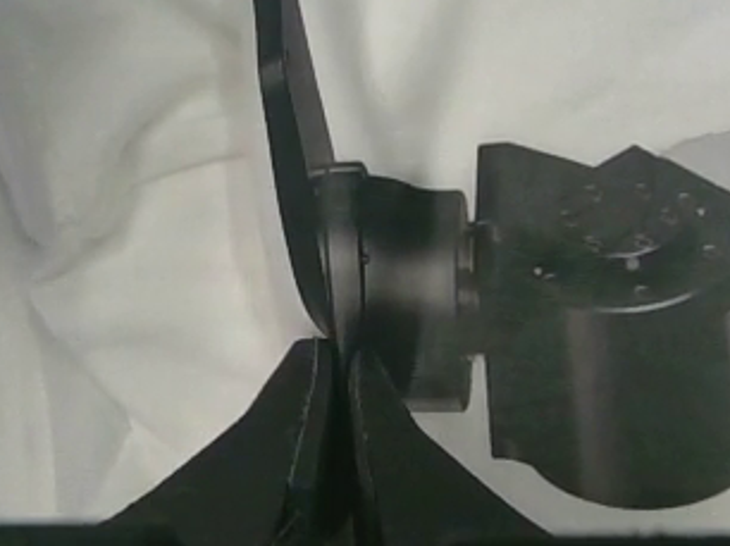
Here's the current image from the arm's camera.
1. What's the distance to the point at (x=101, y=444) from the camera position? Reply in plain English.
0.178 metres, roughly.
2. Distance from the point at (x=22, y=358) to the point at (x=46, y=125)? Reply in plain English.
I get 0.046 metres.
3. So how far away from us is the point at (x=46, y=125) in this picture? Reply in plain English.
It's about 0.166 metres away.
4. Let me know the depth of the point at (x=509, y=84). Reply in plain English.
About 0.163 metres from the camera.
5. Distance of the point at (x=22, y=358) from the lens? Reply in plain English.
Roughly 0.180 metres.
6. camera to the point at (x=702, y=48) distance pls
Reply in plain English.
I'd say 0.165 metres.
